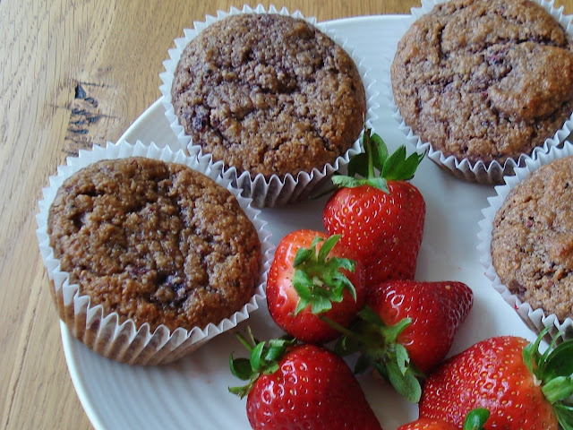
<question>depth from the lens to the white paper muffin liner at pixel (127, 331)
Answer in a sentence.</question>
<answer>The estimated depth of the white paper muffin liner at pixel (127, 331) from the camera is 27.1 cm.</answer>
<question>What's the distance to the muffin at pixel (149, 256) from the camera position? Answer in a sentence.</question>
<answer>The camera is separated from the muffin at pixel (149, 256) by 28.0 cm.</answer>
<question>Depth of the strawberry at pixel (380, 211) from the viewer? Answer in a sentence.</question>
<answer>The strawberry at pixel (380, 211) lies at roughly 28.8 cm from the camera.</answer>
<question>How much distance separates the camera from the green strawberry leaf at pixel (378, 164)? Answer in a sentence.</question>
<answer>The camera is separated from the green strawberry leaf at pixel (378, 164) by 29.9 cm.</answer>
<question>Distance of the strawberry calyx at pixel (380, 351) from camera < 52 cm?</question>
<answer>Yes.</answer>
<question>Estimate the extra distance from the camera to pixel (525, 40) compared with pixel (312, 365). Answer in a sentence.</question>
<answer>Compared with pixel (312, 365), pixel (525, 40) is farther from the lens by 6.2 cm.</answer>
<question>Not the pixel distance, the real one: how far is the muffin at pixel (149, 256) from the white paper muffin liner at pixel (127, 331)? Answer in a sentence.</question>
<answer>The real-world distance between the muffin at pixel (149, 256) and the white paper muffin liner at pixel (127, 331) is approximately 2.4 cm.</answer>
